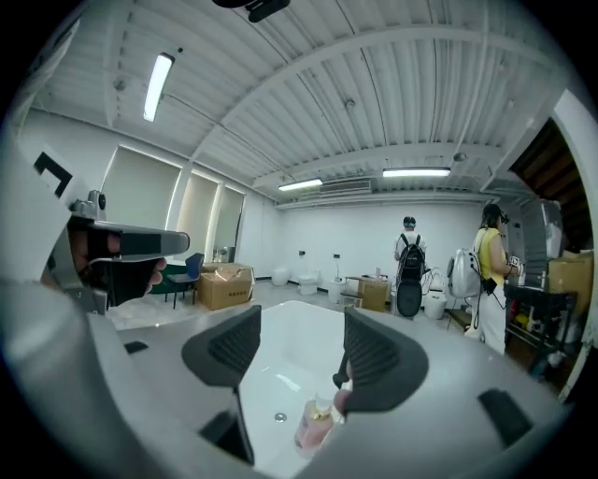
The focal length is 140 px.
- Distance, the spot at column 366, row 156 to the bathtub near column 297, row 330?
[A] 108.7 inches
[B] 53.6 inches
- A
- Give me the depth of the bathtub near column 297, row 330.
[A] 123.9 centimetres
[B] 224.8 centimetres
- A
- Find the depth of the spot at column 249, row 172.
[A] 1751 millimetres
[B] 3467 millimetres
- B
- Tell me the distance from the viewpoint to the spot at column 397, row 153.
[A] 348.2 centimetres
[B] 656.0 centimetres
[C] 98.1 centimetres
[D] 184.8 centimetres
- D
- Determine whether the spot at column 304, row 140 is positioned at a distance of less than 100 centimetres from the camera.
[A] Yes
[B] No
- B
